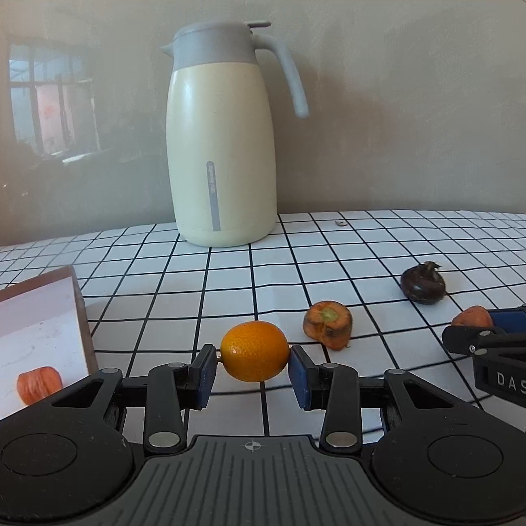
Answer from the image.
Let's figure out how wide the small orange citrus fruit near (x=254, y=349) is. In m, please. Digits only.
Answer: 0.033
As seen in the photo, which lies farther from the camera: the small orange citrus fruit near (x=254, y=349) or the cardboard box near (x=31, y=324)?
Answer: cardboard box
